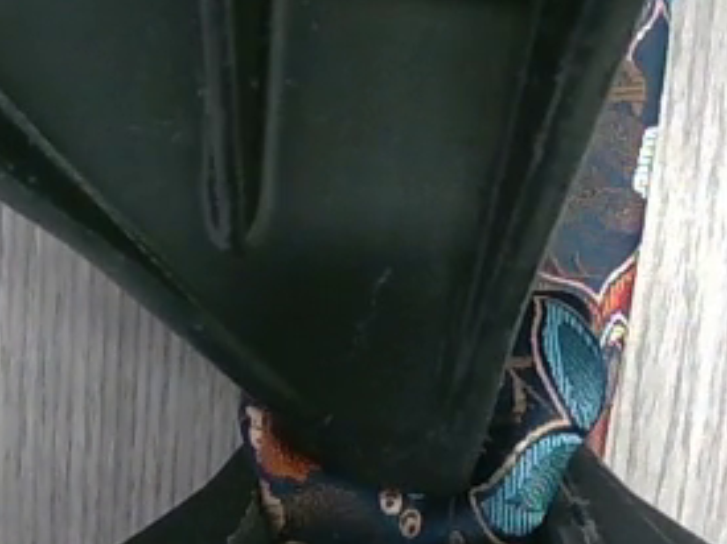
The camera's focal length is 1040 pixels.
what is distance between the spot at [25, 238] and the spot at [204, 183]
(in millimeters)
82
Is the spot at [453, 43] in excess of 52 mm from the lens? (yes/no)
Yes
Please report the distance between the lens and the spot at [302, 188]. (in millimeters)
79
